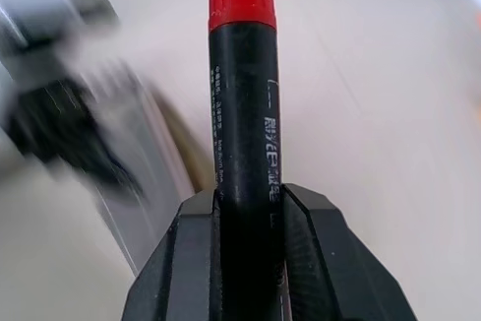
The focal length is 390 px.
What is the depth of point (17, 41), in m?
0.208
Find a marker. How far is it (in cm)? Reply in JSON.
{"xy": [245, 167], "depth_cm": 9.1}
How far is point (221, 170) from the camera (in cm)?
9.4
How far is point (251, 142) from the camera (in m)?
0.091
